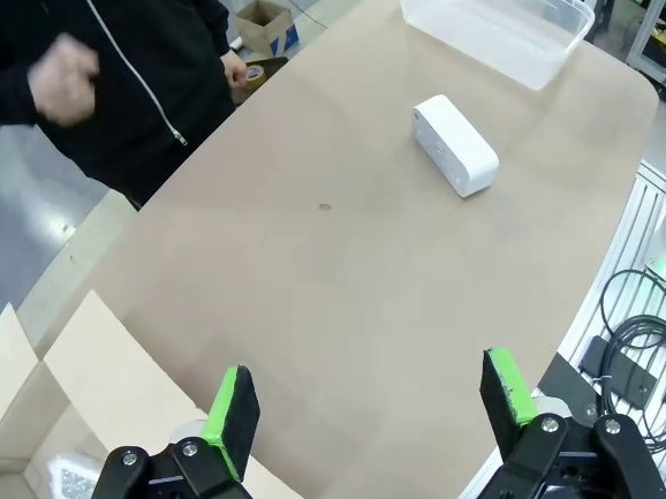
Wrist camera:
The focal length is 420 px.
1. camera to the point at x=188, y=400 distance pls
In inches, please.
About 15.0in
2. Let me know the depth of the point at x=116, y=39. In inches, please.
About 20.2in
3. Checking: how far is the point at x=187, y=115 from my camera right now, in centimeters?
About 69.9cm
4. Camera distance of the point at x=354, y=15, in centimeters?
About 71.8cm
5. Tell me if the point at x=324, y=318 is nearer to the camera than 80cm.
Yes
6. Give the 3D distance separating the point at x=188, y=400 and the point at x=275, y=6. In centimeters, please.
About 199.2cm
